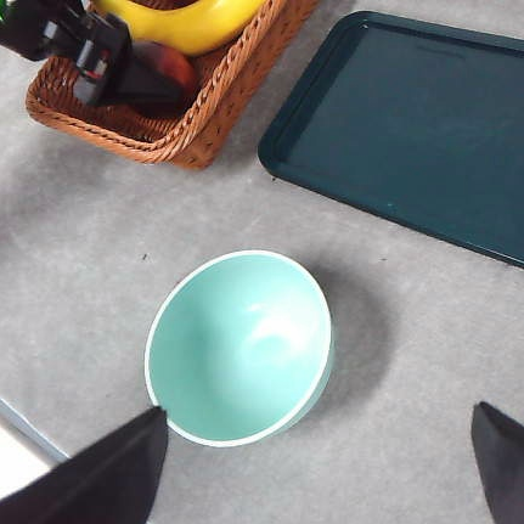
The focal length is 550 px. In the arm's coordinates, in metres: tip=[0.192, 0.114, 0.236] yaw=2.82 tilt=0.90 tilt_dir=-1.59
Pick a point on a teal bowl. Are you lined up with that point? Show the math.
Teal bowl: at (240, 347)
Spot straight below the gripper: (454, 513)
Error right in the image ≈ -0.129 m
Error up in the image ≈ 0.106 m
Image right, in the arm's axes = (cos(yaw), sin(yaw)) = (cos(2.82), sin(2.82)) = (-0.949, 0.316)
Image up, in the arm's axes = (-sin(yaw), cos(yaw)) = (-0.316, -0.949)
Move = error right × image right + error up × image up = -0.129 × (-0.949, 0.316) + 0.106 × (-0.316, -0.949) = (0.089, -0.141) m
New position = tip + move = (0.192, 0.114) + (0.089, -0.141) = (0.281, -0.027) m
Length of the move = √(0.089² + (-0.141)²) = 0.167 m
Lined up (within 0.02 m)? 0.167 ≥ 0.02, so no
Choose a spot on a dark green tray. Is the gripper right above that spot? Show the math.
Dark green tray: at (468, 135)
Spot straight below the gripper: (454, 513)
Error right in the image ≈ 0.037 m
Error up in the image ≈ 0.245 m
Image right, in the arm's axes = (cos(yaw), sin(yaw)) = (cos(2.82), sin(2.82)) = (-0.949, 0.316)
Image up, in the arm's axes = (-sin(yaw), cos(yaw)) = (-0.316, -0.949)
Move = error right × image right + error up × image up = 0.037 × (-0.949, 0.316) + 0.245 × (-0.316, -0.949) = (-0.113, -0.221) m
New position = tip + move = (0.192, 0.114) + (-0.113, -0.221) = (0.079, -0.107) m
Length of the move = √((-0.113)² + (-0.221)²) = 0.248 m
Lined up (within 0.02 m)? 0.248 ≥ 0.02, so no
